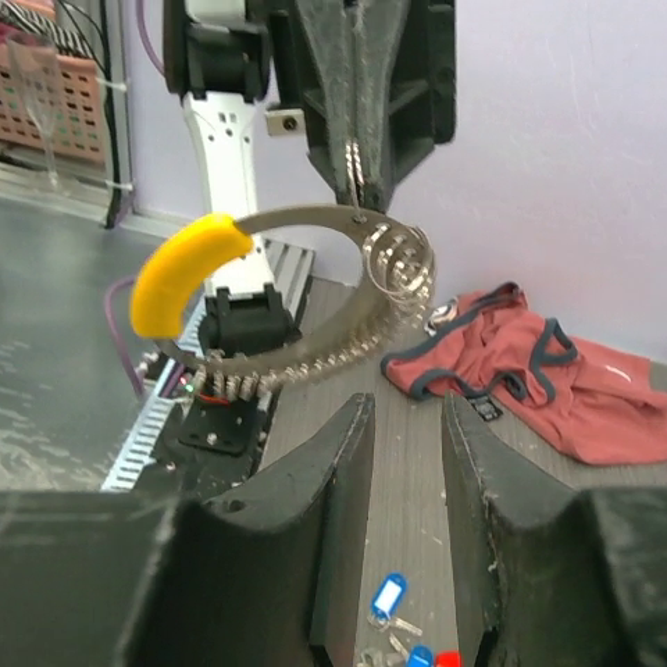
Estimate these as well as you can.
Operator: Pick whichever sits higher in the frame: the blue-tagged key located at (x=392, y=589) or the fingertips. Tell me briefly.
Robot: The fingertips are higher in the frame.
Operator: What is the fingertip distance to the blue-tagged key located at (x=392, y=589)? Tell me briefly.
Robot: The blue-tagged key located at (x=392, y=589) is located 43.2 centimetres from the end effector's fingertips.
